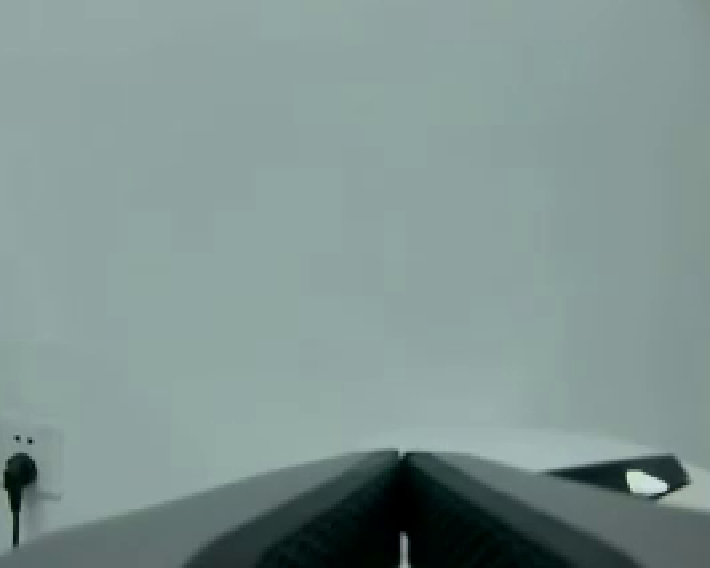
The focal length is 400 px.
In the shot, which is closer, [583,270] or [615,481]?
[615,481]

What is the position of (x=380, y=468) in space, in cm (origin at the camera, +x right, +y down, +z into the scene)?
(0.6, 4.9, 10.3)

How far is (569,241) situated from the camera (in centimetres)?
56.9

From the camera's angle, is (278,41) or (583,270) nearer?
(278,41)

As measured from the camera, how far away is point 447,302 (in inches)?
20.18

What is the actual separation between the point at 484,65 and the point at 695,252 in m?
0.57

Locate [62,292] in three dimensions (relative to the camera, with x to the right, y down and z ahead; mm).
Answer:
(-335, 14, 415)

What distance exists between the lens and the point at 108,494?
41.0cm

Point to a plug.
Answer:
(20, 476)

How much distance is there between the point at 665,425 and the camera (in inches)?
23.50

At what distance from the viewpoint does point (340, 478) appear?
0.313ft

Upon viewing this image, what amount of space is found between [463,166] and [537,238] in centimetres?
15.7

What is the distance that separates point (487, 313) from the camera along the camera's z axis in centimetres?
52.5

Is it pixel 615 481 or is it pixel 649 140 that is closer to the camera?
pixel 615 481

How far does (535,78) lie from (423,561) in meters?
0.70

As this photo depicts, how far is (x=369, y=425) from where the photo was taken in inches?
18.77

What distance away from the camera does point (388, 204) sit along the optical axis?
505 millimetres

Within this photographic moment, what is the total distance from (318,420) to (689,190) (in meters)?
0.84
